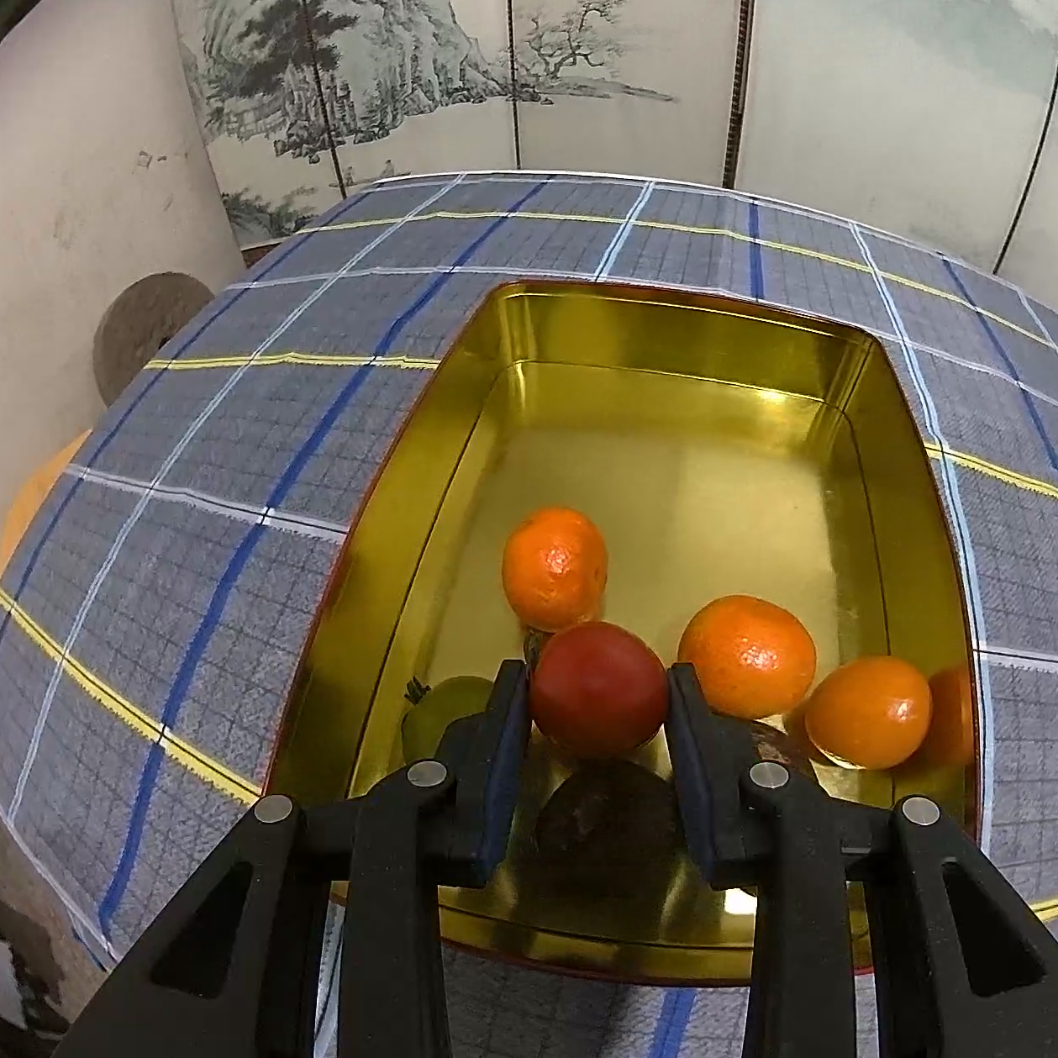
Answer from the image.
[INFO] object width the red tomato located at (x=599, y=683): 2.8 cm
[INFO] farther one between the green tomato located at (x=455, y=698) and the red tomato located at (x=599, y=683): the green tomato
